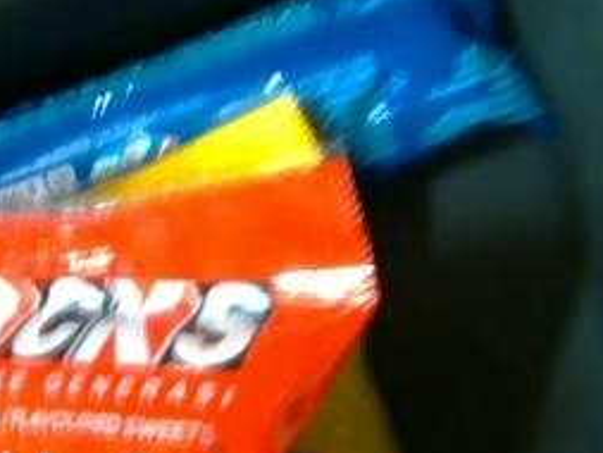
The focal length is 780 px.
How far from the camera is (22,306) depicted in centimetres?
13.8

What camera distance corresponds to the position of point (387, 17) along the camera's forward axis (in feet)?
0.590

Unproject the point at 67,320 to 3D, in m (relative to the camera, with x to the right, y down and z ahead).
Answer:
(-0.039, 0.016, 0.134)

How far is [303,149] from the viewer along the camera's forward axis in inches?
6.83

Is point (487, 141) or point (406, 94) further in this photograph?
point (487, 141)

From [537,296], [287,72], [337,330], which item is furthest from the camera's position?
[537,296]

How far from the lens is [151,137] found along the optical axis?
18.0cm

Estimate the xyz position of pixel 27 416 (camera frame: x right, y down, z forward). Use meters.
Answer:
(-0.045, 0.031, 0.132)

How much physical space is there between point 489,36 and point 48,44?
10.1cm

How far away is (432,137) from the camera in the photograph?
0.185 m

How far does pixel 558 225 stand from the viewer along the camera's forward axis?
0.701 ft

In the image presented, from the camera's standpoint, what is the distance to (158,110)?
0.595 ft

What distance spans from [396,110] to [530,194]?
0.191 ft

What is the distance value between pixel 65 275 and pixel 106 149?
0.175 ft

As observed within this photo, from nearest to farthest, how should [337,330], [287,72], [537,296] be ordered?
[337,330], [287,72], [537,296]

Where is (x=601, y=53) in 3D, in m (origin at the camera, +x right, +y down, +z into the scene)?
(0.061, -0.035, 0.152)

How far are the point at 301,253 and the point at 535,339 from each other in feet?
0.381

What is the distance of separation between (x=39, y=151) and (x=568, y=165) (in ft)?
0.428

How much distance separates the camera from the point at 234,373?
0.123 m

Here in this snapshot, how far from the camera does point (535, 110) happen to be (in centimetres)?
18.8

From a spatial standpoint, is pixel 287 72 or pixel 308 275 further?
pixel 287 72

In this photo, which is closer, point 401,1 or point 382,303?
point 401,1

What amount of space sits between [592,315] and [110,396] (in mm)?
142
